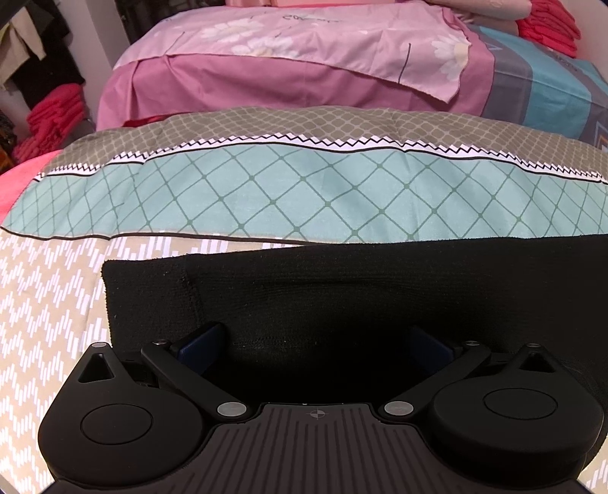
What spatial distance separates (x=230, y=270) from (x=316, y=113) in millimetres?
175

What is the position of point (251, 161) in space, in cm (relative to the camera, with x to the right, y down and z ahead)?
(-4.7, -7.1, 19.9)

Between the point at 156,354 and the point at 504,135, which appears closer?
the point at 156,354

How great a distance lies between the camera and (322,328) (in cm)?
13.5

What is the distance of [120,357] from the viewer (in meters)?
0.079

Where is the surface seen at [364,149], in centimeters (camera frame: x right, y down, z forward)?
(3.8, -8.2, 20.5)

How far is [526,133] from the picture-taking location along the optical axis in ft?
0.714

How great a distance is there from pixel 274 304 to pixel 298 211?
0.227 ft

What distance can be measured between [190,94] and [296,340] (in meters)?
0.692

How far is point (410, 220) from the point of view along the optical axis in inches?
6.93

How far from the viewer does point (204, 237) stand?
6.92 inches

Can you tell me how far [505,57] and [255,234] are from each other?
734mm

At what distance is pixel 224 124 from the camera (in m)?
0.237

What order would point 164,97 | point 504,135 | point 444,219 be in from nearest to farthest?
point 444,219, point 504,135, point 164,97

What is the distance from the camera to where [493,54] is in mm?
441

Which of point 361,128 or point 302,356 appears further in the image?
point 361,128

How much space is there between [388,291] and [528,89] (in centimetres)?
73.3

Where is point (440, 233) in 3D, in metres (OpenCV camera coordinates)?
(0.081, -0.015, 0.170)

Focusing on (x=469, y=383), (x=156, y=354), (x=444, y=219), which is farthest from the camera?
(x=444, y=219)

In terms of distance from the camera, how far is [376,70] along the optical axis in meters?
0.516

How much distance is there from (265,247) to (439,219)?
0.114 m

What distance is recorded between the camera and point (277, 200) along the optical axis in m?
0.186

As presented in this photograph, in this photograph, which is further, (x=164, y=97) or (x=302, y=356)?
(x=164, y=97)
